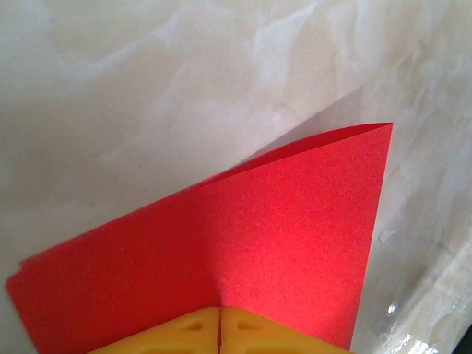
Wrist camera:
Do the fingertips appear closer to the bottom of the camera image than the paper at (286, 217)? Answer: Yes.
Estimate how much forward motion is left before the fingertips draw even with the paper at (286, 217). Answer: 1.5 cm.
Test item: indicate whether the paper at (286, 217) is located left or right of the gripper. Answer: Right.
